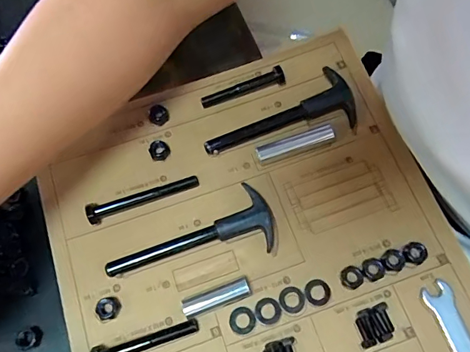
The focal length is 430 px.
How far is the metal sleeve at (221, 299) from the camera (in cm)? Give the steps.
Endpoints: (182, 311), (249, 284)
Real size ≈ 5.4 cm
Size in the image = √((249 - 182)² + (311 - 284)²) = 72 px
Depth = focal length × real size / size in the image = 430 × 5.4 / 72 = 32.2 cm
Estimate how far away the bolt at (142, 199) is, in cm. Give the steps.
Endpoints: (86, 216), (199, 184)
Real size ≈ 9.5 cm
Size in the image = √((199 - 86)² + (216 - 184)²) = 117 px
Depth = focal length × real size / size in the image = 430 × 9.5 / 117 = 34.9 cm
